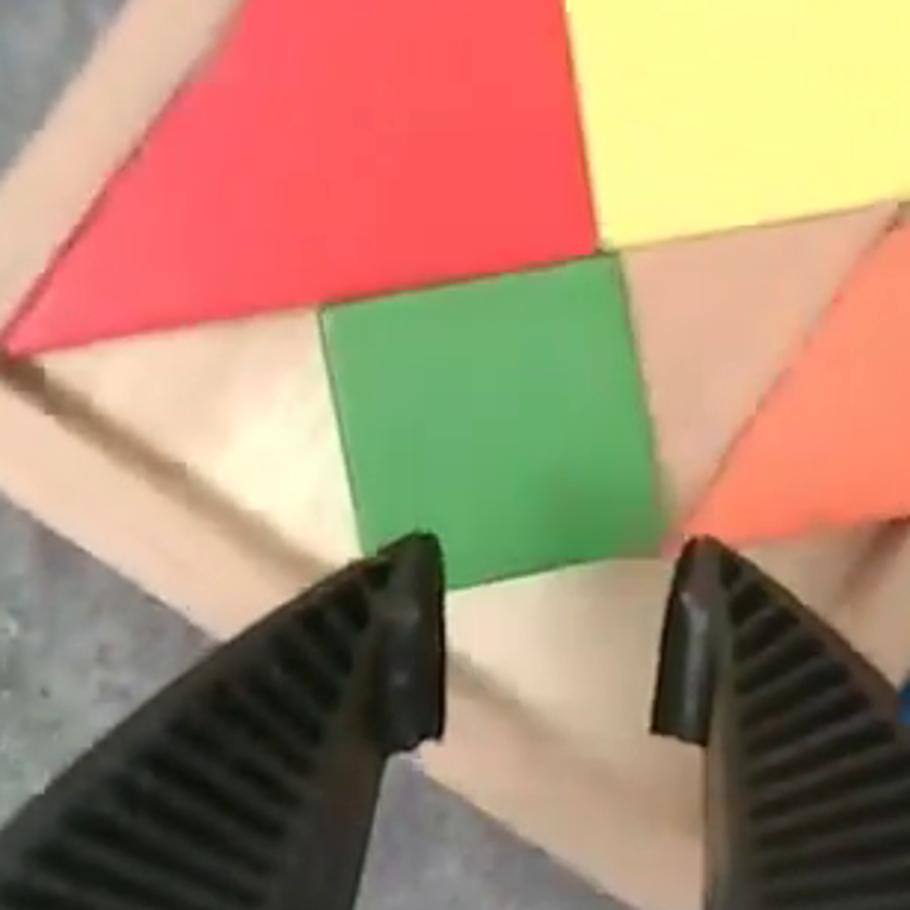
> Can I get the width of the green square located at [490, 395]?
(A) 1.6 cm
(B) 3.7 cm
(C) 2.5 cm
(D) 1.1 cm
(B)
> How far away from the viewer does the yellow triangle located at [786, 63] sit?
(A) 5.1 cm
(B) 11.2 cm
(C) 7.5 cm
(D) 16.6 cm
(D)
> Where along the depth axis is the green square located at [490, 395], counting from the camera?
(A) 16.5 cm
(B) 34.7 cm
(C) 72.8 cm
(A)
